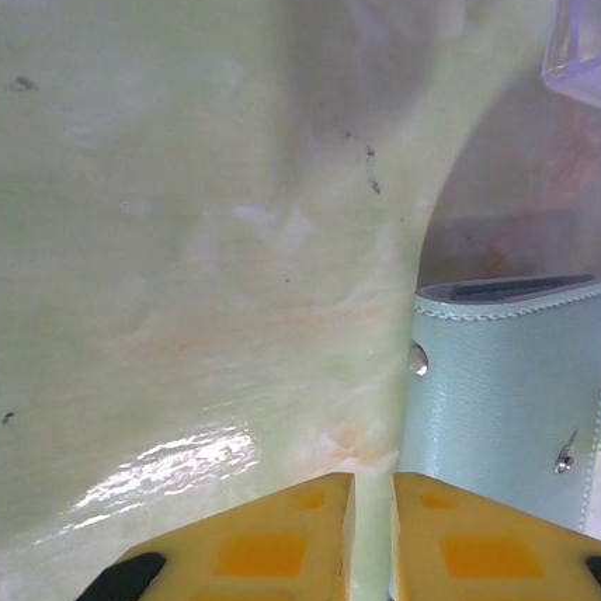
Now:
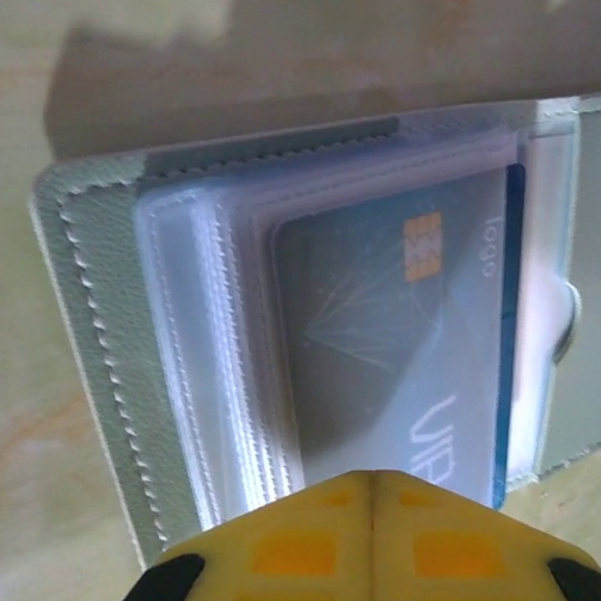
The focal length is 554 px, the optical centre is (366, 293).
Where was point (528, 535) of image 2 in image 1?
on the gripper
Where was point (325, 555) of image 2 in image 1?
on the gripper
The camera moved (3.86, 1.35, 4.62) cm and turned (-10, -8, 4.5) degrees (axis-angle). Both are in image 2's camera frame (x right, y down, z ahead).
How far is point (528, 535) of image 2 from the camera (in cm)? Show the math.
Match in image 1: it moves with the camera, so can't triangulate
Depth ≈ 6.9 cm
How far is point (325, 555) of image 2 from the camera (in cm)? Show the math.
Match in image 1: it moves with the camera, so can't triangulate
Depth ≈ 6.6 cm
